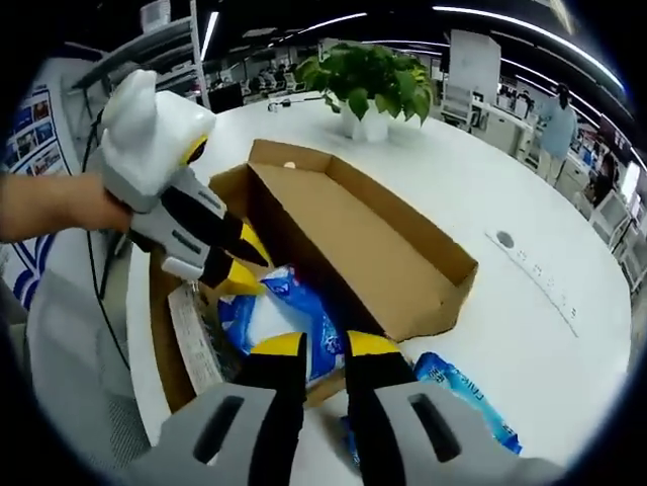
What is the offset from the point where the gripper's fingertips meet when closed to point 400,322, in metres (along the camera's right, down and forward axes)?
(0.040, 0.001, 0.003)

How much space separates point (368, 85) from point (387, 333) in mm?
507

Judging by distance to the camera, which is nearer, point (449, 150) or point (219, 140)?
point (449, 150)

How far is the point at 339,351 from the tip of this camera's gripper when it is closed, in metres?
0.034

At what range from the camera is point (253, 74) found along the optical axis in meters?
4.342

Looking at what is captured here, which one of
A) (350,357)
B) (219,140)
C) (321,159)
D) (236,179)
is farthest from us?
(219,140)

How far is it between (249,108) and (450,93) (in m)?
2.798

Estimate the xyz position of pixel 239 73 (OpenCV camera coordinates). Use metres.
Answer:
(-2.323, -4.507, 4.148)

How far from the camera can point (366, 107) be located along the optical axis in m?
0.395

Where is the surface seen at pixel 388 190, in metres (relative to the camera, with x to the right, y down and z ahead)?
(0.089, -0.067, 0.282)

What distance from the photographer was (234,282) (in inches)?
6.28

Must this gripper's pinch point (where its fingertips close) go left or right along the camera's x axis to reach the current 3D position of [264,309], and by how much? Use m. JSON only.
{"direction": "left", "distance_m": 0.063}

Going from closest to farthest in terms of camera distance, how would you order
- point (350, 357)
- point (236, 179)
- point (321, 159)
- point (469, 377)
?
point (350, 357), point (469, 377), point (236, 179), point (321, 159)

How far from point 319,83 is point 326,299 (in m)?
0.517

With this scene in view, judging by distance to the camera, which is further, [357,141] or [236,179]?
[357,141]

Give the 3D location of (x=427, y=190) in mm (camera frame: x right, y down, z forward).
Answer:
(199, -94, 373)

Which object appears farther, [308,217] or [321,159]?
[321,159]

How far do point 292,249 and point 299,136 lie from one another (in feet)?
1.680

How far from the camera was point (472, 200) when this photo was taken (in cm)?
34.9

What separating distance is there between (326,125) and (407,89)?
0.365 metres

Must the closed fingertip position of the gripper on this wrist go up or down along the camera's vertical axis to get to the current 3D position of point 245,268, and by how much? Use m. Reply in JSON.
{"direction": "up", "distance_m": 0.030}

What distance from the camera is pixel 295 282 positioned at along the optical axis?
192 mm

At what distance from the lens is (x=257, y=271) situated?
25.6 centimetres

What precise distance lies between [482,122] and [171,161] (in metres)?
3.480

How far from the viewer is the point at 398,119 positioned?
0.728m

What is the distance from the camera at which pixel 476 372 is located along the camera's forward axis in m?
0.152

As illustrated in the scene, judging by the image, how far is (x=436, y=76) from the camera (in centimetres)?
359.2
